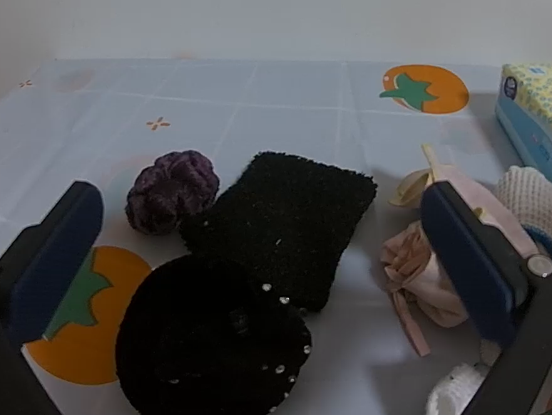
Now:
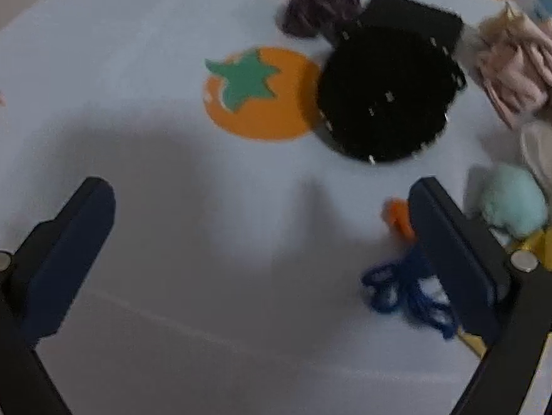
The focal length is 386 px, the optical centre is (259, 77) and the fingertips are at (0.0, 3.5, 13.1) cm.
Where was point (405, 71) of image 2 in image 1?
[216, 332]
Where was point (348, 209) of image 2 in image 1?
out of view
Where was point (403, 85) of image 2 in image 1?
[210, 355]
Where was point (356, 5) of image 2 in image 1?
[207, 192]
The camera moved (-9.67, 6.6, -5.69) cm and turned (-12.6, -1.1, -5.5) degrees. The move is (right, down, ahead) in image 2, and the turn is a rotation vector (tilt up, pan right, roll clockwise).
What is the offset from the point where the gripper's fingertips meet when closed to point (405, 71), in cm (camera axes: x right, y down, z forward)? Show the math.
In image 1: (216, 332)
Lens distortion: too large to triangulate
Depth ≈ 18.5 cm
Right of the camera ≈ 7.3 cm
Down from the camera ≈ -0.3 cm
Offset = (right, down, depth) − fingertips = (7.3, -0.3, 18.5) − (0.0, 3.5, 13.1) = (7.3, -3.8, 5.4) cm
Between the fingers? no
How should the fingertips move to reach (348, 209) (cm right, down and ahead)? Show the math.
In image 1: out of view, so can't triangulate
Depth ≈ 16.7 cm
Right of the camera ≈ 4.1 cm
Down from the camera ≈ 6.1 cm
Offset = (right, down, depth) − fingertips = (4.1, 6.1, 16.7) − (0.0, 3.5, 13.1) = (4.1, 2.6, 3.6) cm
Between the fingers? no
